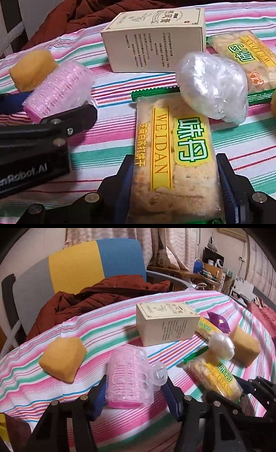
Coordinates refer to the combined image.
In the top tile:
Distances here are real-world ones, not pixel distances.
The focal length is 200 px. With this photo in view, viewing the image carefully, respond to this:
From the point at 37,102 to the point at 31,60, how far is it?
11.2cm

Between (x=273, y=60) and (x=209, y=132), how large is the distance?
0.330 ft

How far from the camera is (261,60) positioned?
0.15 m

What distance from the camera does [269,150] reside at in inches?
4.36

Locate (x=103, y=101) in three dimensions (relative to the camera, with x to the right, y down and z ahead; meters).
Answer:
(-0.032, -0.010, 0.184)

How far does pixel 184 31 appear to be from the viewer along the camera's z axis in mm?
154

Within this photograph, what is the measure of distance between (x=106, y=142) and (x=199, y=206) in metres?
0.09

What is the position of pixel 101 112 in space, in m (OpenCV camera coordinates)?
(-0.032, 0.001, 0.173)

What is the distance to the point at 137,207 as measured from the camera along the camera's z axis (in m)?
0.09

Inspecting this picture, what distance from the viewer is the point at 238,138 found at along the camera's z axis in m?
0.12

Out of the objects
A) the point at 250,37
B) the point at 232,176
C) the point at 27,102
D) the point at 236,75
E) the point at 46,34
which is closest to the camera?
the point at 232,176

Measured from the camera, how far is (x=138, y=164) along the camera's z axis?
0.11 meters

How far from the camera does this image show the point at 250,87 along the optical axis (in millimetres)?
136

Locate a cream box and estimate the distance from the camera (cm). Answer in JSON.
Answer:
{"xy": [157, 45], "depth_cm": 17.2}

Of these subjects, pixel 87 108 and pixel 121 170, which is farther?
pixel 87 108

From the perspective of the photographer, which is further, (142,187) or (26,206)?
(26,206)

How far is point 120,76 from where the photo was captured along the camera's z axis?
204mm

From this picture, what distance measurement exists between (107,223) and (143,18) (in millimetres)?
174

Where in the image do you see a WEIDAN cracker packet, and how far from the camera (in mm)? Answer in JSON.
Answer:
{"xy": [176, 162], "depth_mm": 104}
